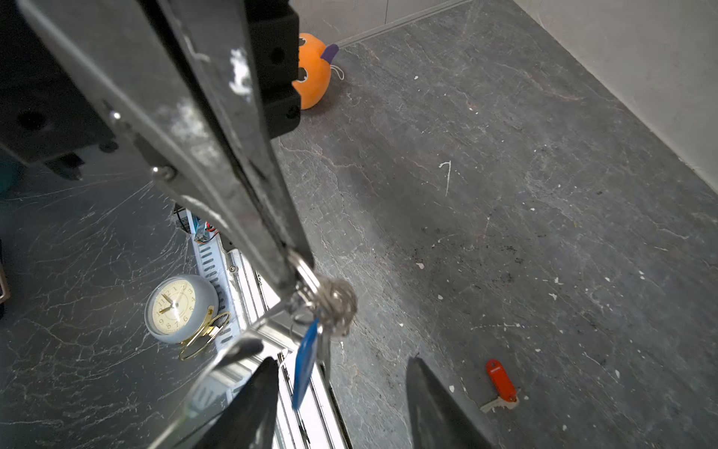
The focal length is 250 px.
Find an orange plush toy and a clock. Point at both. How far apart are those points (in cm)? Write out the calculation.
Orange plush toy: pixel (318, 55), depth ≈ 44.0 cm
Clock: pixel (183, 318), depth ≈ 33.7 cm
Difference across the image ≈ 43.1 cm
Depth difference = 44.0 - 33.7 = 10.3 cm
Straight-line distance = √(difference across the image² + depth difference²) = √(43.1² + 10.3²) = 44.3 cm
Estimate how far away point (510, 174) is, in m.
0.450
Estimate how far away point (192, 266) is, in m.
0.409
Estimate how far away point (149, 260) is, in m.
0.414
